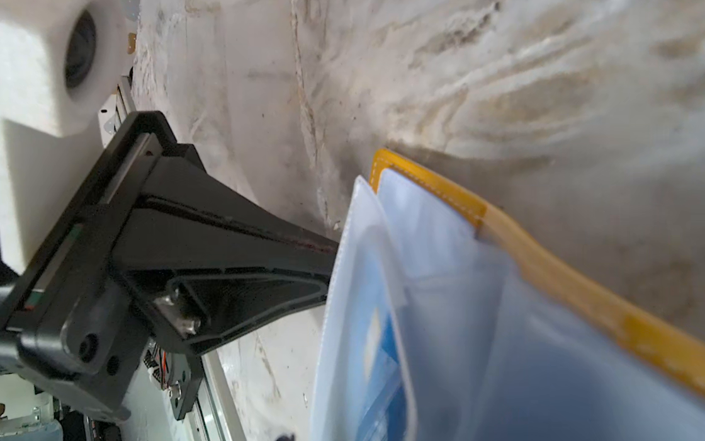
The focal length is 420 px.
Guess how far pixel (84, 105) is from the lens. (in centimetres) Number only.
9.8
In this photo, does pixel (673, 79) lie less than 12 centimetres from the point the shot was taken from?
yep
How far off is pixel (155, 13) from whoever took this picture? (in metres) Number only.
0.382
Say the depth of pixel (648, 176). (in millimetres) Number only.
90
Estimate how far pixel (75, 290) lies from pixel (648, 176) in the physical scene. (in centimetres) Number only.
14.6
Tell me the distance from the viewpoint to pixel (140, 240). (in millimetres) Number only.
132
